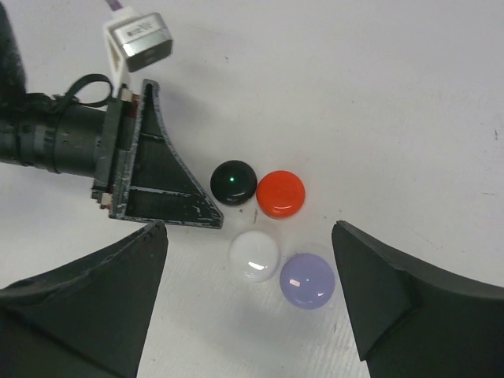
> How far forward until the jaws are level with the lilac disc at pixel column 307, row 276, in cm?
Approximately 3.3 centimeters
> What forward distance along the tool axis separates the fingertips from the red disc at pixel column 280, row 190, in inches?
Approximately 4.4 inches
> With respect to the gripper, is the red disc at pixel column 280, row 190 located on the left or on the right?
Right
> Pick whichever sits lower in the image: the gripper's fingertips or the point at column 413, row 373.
The point at column 413, row 373
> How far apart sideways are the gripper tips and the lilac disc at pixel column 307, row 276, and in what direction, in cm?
5.0 centimeters right
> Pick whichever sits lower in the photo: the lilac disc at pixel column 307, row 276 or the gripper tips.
The lilac disc at pixel column 307, row 276
